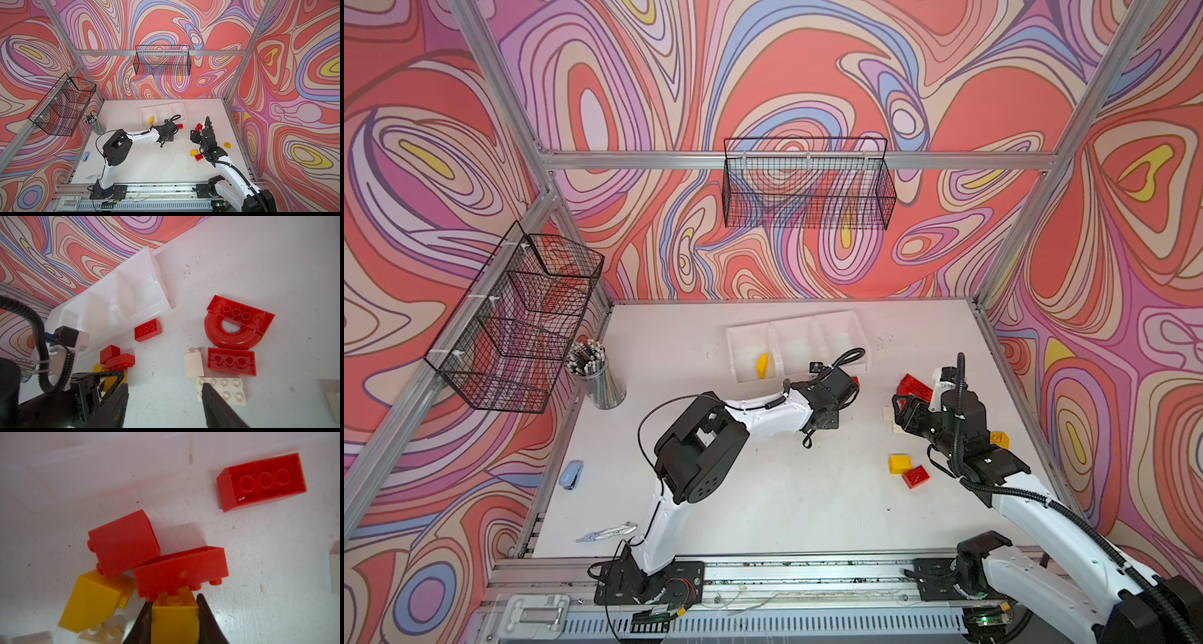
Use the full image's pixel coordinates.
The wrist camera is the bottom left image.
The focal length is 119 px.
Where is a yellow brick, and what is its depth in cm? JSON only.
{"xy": [175, 623], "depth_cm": 7.6}
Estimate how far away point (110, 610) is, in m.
0.078
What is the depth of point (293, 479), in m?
0.099
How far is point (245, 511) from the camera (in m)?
0.118
